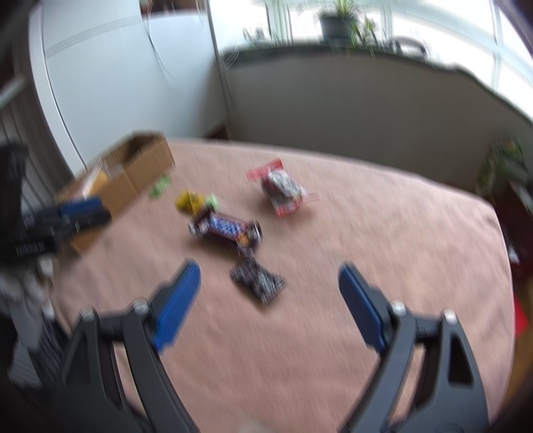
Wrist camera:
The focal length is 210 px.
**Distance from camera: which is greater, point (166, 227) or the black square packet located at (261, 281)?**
point (166, 227)

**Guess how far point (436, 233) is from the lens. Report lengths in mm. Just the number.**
184

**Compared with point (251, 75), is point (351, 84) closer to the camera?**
Yes.

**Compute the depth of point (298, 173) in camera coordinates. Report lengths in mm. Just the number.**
289

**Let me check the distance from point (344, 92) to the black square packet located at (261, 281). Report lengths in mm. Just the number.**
643

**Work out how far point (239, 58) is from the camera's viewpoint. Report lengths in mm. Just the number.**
607

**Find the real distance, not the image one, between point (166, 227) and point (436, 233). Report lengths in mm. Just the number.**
340

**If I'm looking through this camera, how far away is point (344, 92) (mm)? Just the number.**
554

